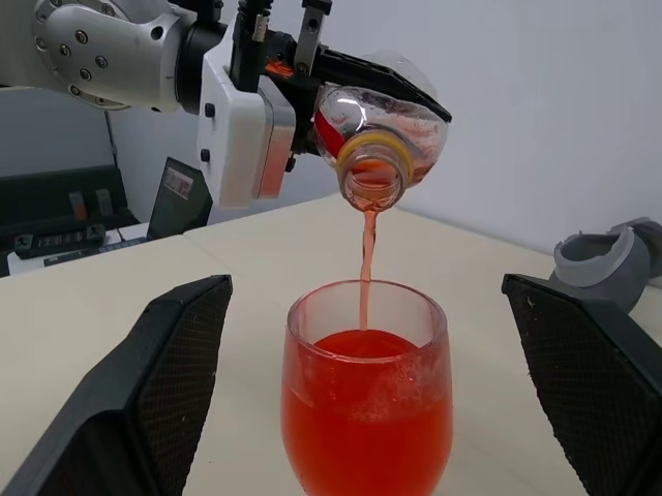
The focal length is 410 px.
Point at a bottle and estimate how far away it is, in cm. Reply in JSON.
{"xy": [383, 142], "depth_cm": 17.4}
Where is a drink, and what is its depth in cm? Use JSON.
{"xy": [359, 438], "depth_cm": 14.6}
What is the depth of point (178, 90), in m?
0.22
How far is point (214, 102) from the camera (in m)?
0.16
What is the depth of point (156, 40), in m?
0.20
